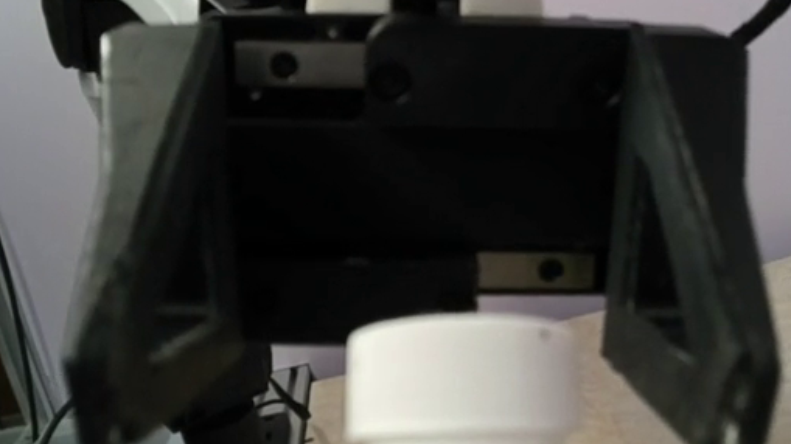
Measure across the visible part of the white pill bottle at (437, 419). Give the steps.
True size ≈ 2.6 cm
Edge pixels: (345, 419), (575, 419)
Size in pixels = 575 − 345 = 230 px
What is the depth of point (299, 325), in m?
0.16
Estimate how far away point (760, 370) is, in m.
0.08
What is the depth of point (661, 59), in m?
0.13
